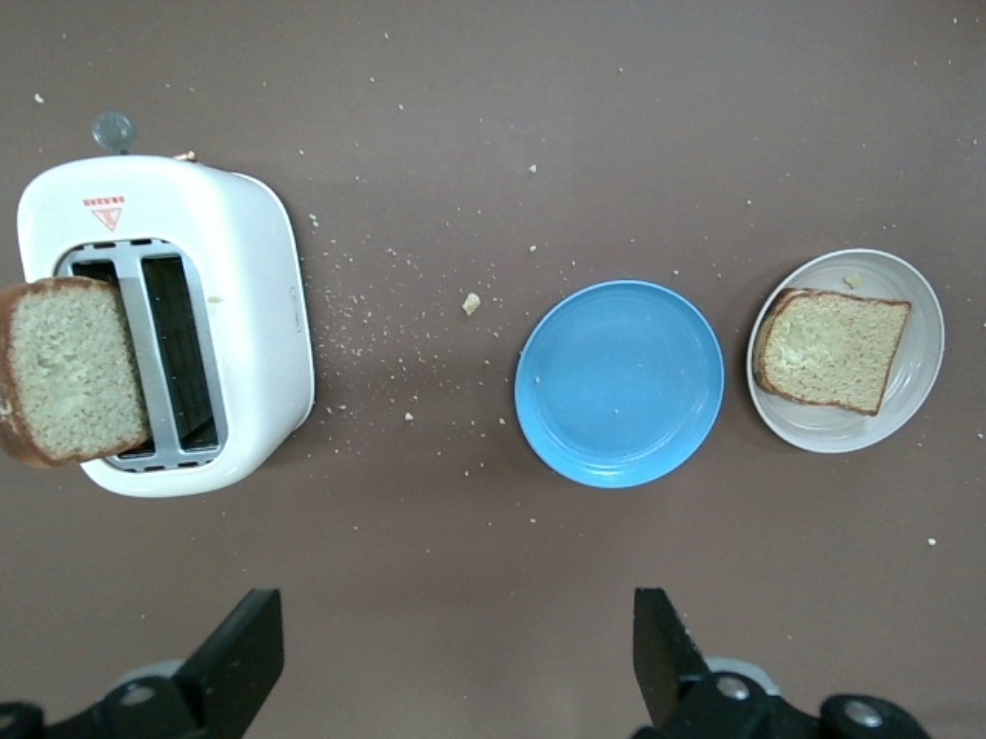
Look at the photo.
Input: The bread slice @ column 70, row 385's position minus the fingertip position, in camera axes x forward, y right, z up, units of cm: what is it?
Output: (17.0, -23.1, 5.7)
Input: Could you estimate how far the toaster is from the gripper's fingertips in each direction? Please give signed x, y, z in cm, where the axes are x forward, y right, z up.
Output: (20.1, -17.8, 14.7)
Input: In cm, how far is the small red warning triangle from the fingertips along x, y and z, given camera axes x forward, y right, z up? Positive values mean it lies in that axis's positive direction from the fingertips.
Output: (19.3, -22.5, 15.9)
